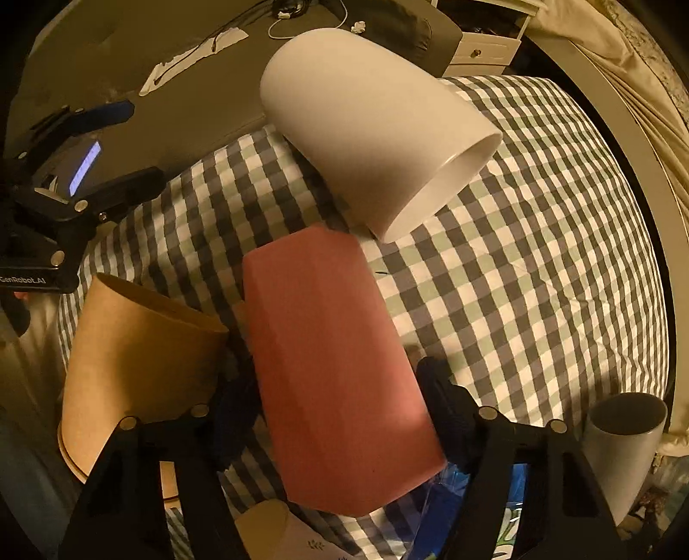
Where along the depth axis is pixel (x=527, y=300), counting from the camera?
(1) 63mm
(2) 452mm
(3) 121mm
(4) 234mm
3
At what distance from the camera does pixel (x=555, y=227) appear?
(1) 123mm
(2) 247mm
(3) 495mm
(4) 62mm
1
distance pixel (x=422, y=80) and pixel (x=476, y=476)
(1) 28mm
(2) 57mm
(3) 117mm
3
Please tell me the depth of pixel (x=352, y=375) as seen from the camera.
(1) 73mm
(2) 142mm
1
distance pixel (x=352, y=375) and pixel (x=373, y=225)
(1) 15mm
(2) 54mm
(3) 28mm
2
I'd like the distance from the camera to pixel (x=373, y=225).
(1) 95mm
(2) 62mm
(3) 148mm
1
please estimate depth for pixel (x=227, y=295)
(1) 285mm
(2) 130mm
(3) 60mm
2
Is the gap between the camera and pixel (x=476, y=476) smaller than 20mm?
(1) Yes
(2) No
2
